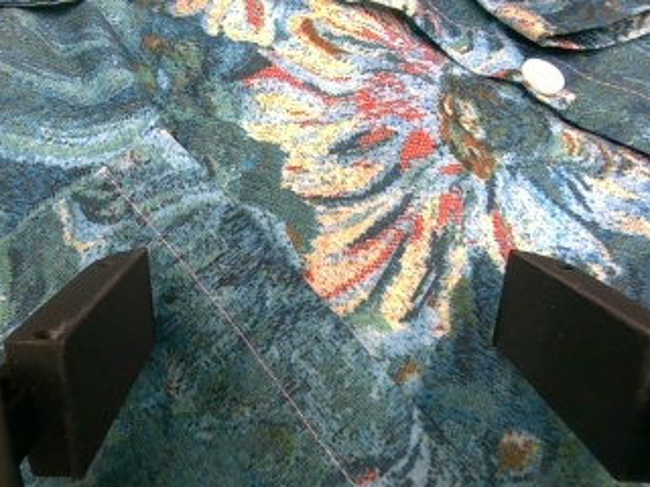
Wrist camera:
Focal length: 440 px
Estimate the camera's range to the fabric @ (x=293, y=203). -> Somewhere near 9.8 centimetres.
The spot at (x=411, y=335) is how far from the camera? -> 10.2 centimetres.
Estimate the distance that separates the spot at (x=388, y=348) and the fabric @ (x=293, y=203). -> ~3.7 centimetres
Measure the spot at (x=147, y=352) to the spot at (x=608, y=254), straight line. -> It's about 10.9 centimetres.
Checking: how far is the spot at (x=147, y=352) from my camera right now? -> Roughly 8.1 centimetres from the viewpoint.
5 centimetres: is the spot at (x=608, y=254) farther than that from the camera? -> yes
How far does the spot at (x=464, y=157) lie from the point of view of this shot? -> Close to 12.1 centimetres.
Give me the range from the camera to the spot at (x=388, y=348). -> Looks like 9.1 centimetres.
